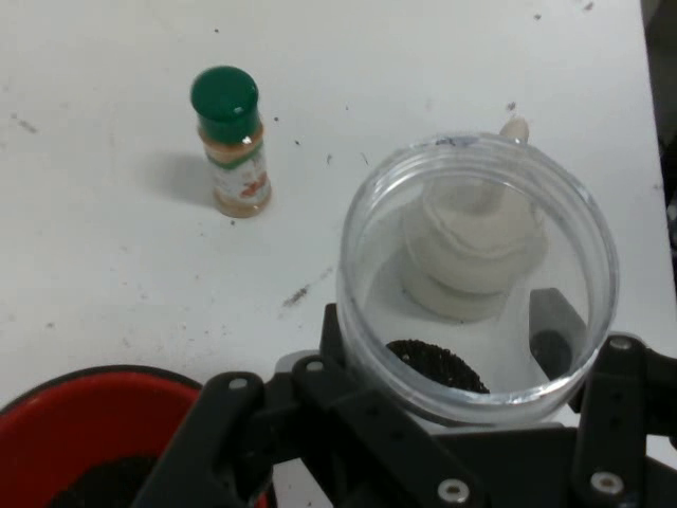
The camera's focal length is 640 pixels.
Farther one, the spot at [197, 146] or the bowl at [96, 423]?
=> Probably the spot at [197, 146].
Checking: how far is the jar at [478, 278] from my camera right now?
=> About 33.2 cm from the camera.
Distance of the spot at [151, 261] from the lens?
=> That's 40.7 cm.
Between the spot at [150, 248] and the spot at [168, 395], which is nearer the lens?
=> Closer: the spot at [168, 395]
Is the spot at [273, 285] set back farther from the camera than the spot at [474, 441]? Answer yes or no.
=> yes
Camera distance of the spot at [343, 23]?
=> Approximately 50.9 cm.
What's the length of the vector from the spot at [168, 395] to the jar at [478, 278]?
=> I'd say 16.6 cm.
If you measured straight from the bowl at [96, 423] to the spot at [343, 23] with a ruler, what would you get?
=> They're about 34.8 cm apart.
